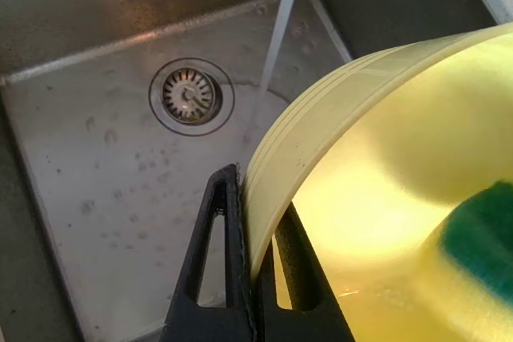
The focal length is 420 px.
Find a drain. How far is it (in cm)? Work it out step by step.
Position in the image: (190, 89)
Endpoints: (149, 96), (234, 96)
Size in pixels = 234 − 149 = 85 px
Physical size ≈ 11.5 cm
Distance from the camera = focal length × physical size / size in pixels = 420 × 11.5 / 85 = 56.8 cm
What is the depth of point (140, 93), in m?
0.569
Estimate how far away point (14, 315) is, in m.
0.324
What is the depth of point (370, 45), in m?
0.557
